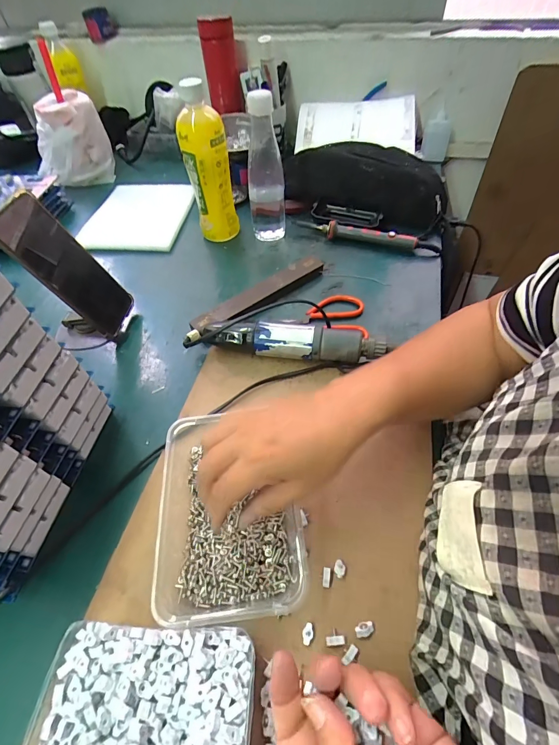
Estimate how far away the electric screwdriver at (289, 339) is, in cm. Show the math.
Opposite edges: (192, 331), (392, 350)
Actual span across the line of sight: about 23.7 cm
Span in the image = sqrt((392 - 192)^2 + (350 - 331)^2) = 201 px
Focal length: about 350 px
Depth = focal length * actual span / span in the image = 350 * 23.7 / 201 = 41.3 cm
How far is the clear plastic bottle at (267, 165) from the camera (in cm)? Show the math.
Opposite edges: (263, 89), (267, 242)
Actual span across the line of sight: about 22.6 cm
Span in the image = sqrt((267 - 263)^2 + (242 - 89)^2) = 153 px
Depth = focal length * actual span / span in the image = 350 * 22.6 / 153 = 51.7 cm
